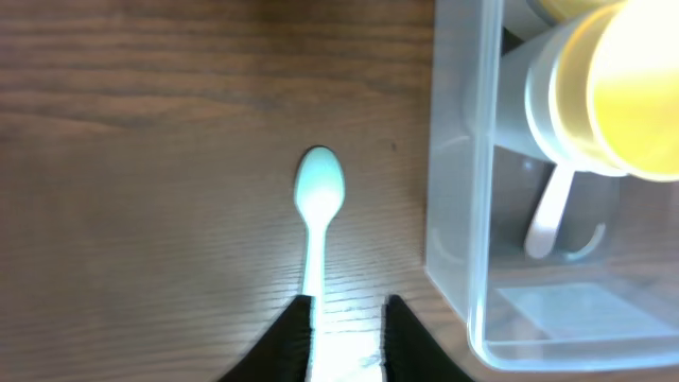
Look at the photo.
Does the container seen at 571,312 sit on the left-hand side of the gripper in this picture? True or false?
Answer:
false
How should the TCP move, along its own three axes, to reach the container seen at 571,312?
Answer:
15.9 cm right, 10.7 cm down, 10.5 cm forward
